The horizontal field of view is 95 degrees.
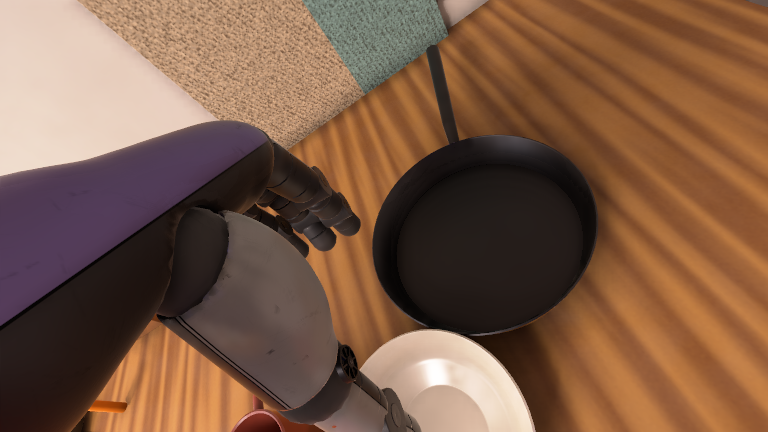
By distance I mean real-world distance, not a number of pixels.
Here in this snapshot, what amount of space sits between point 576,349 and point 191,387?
556mm

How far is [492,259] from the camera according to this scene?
42.4cm

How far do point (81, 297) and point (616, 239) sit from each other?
43.6cm

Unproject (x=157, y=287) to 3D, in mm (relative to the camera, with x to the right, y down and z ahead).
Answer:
(-64, 20, 100)

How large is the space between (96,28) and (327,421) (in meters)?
0.669

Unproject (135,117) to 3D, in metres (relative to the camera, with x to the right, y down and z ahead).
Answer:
(-0.452, -0.179, 0.638)

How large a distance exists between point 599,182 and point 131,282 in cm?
45.9

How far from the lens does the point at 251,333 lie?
0.405 feet

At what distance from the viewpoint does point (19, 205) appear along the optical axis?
7.9cm

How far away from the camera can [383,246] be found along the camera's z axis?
0.476 m

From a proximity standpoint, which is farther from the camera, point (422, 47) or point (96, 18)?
point (422, 47)

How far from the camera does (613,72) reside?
18.87 inches

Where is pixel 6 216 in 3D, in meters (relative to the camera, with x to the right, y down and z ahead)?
(-0.082, 0.000, 0.076)

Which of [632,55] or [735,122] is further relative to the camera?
[632,55]

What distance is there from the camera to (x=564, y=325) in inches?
14.17

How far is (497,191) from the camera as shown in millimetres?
467

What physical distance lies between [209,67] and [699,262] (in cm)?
72.0

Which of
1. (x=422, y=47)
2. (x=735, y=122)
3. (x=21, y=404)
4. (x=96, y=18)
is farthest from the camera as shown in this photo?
(x=422, y=47)

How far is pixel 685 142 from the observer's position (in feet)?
1.287

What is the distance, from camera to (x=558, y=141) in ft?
1.531

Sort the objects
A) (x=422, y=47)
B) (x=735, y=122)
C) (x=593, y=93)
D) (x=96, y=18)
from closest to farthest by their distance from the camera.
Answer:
1. (x=735, y=122)
2. (x=593, y=93)
3. (x=96, y=18)
4. (x=422, y=47)

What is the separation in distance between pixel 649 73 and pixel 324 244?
0.468m

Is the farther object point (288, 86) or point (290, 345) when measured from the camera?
point (288, 86)
